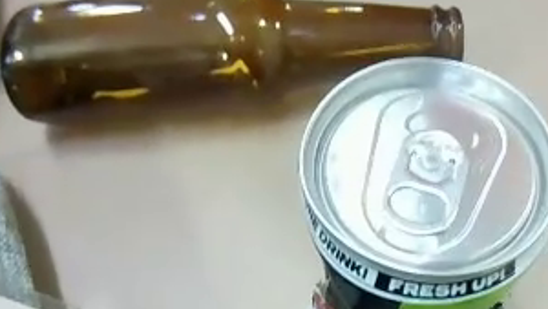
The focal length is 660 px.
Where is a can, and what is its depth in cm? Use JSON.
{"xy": [428, 156], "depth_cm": 13.4}
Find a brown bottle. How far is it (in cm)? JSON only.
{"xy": [123, 50], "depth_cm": 25.5}
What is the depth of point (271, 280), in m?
0.260
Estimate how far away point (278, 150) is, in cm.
28.2
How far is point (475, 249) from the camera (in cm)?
12.5
